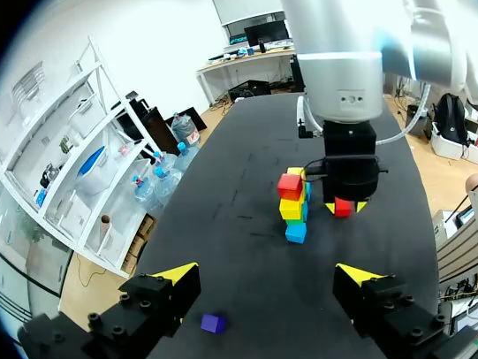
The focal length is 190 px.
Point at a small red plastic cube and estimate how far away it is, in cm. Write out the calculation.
Location: (289, 187)
Endpoints: (288, 199), (291, 174)
Size in pixels = √((291 - 288)² + (199 - 174)²) = 25 px
Actual size ≈ 3.8 cm
Depth = focal length × actual size / size in pixels = 190 × 3.8 / 25 = 28.9 cm
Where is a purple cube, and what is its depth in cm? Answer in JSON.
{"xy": [213, 323], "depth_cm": 25.3}
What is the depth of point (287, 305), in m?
0.275
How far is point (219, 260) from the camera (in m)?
0.355
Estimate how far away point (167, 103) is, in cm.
204.7
